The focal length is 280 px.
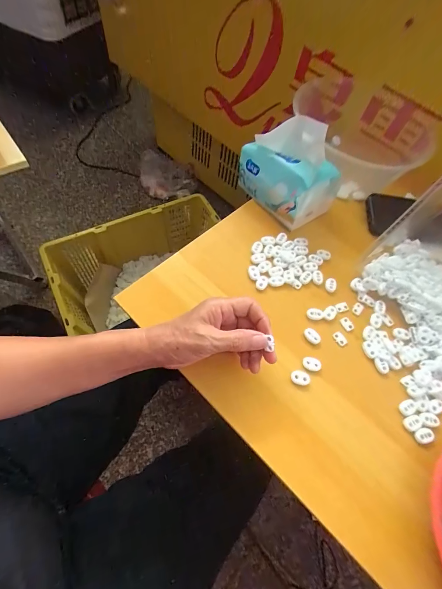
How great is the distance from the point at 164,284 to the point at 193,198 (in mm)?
508

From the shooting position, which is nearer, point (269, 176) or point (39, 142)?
point (269, 176)

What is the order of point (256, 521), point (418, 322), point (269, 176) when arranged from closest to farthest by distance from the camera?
point (418, 322) < point (269, 176) < point (256, 521)

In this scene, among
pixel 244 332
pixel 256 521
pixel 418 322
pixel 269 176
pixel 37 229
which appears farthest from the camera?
pixel 37 229

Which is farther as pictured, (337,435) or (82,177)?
(82,177)

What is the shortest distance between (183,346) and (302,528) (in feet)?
2.34

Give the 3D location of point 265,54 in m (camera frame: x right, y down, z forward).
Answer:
(0.100, -0.542, 0.631)

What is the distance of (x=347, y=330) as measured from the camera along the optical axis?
37.7cm

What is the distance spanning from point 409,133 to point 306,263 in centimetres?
36.5

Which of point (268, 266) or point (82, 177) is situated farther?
point (82, 177)

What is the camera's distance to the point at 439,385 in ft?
1.12

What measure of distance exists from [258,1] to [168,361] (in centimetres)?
67.9

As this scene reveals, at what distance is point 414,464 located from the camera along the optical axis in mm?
306

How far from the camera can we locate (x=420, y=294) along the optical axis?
386mm

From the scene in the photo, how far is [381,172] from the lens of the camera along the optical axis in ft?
1.48

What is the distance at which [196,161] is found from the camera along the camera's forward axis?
1.06 m

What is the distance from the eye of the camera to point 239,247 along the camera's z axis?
0.41 meters

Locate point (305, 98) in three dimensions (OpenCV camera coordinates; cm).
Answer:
(15.6, -36.1, 51.5)

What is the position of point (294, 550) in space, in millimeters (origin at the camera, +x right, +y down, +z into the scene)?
(179, 625, 681)

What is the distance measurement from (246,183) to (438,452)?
44.2cm

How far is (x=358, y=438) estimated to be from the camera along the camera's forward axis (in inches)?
12.45

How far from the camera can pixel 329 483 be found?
29.6 cm

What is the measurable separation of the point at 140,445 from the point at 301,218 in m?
0.70
